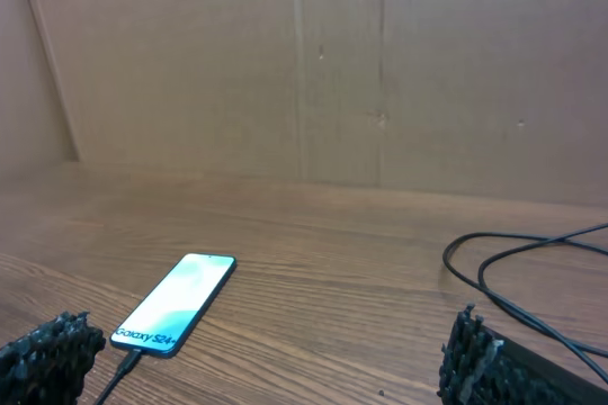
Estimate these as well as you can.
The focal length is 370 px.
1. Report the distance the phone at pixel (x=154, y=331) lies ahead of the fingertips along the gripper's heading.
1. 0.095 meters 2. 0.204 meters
2
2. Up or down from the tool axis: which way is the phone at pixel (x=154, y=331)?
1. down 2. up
1
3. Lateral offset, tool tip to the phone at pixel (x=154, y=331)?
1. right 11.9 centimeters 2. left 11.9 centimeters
2
